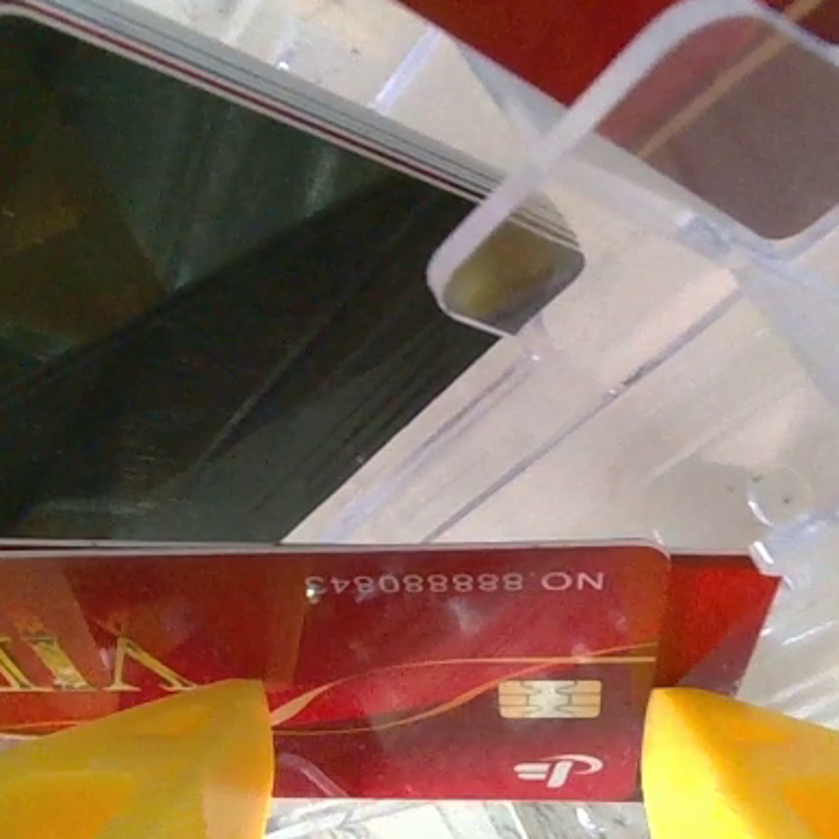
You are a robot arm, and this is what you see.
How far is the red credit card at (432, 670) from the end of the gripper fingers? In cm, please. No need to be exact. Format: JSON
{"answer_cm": 1}

